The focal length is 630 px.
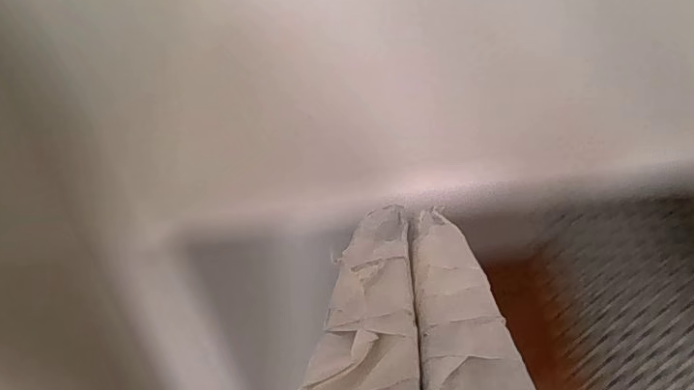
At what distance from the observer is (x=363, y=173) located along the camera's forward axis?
1.008 ft

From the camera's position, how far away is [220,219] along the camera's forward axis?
1.003 feet

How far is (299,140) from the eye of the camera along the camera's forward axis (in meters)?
0.319

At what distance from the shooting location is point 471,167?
0.303m

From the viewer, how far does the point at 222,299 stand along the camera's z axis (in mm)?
331

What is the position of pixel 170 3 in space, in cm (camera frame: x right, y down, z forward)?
(-7.0, -7.6, 25.9)

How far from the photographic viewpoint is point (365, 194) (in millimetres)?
305

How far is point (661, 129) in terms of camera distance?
305mm

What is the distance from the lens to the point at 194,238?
0.947ft

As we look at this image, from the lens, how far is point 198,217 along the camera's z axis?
0.294 meters

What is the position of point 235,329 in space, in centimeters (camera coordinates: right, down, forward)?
(-5.9, 7.2, 33.1)
